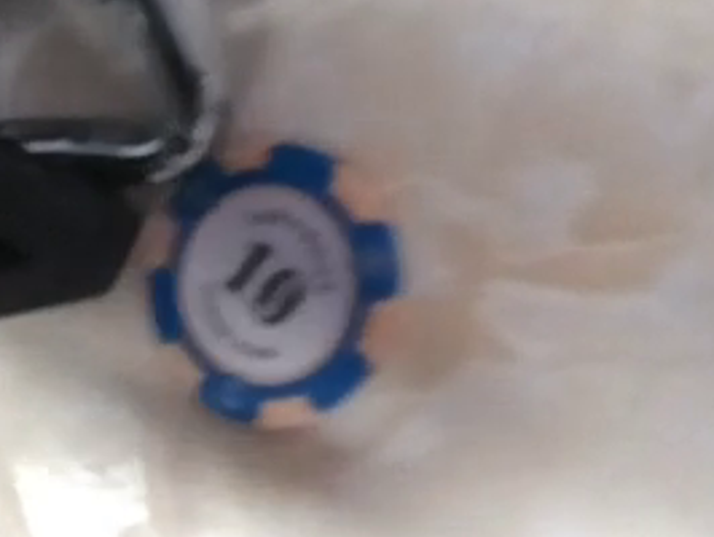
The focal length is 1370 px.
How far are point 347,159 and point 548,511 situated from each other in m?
0.055

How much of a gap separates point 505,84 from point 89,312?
7.4cm

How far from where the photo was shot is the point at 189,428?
0.201 metres

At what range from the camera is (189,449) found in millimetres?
201

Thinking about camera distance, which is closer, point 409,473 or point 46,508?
point 409,473

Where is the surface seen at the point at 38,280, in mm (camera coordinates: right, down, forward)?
(-47, 2, 199)

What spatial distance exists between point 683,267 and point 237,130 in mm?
67

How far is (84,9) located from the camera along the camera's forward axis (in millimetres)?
207

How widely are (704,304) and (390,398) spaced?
45 mm

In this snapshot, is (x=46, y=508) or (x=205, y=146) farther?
(x=46, y=508)

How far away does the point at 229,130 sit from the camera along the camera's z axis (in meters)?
0.197

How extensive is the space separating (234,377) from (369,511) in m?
0.028

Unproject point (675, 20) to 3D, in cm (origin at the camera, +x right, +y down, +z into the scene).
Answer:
(4.0, -3.1, 16.8)

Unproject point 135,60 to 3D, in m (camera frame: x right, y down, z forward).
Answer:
(-0.033, -0.031, 0.203)

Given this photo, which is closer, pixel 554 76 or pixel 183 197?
pixel 554 76

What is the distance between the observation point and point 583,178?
17.4 cm

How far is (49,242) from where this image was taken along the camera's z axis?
195mm

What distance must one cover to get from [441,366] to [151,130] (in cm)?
5.3

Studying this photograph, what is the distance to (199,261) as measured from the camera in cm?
19.9

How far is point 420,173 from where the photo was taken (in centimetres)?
18.4

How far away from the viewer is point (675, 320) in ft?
0.557
